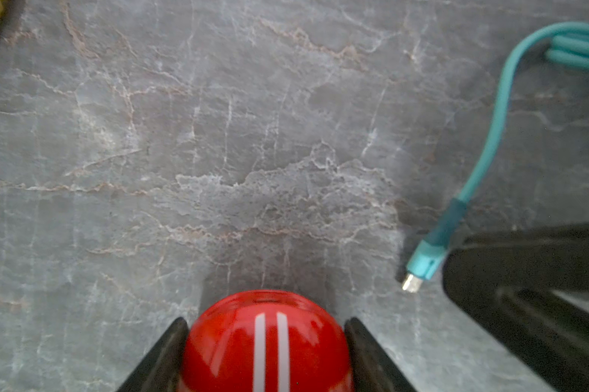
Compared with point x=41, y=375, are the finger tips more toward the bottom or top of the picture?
The finger tips are closer to the top edge than point x=41, y=375.

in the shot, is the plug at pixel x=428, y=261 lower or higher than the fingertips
In the shot, the plug at pixel x=428, y=261 appears higher than the fingertips.

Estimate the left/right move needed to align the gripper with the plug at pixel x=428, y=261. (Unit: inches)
Best guess: 2.5 inches to the right.

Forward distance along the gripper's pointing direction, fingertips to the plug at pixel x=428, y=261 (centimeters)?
1.3 centimeters or so.

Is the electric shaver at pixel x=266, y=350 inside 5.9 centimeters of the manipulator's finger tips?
yep

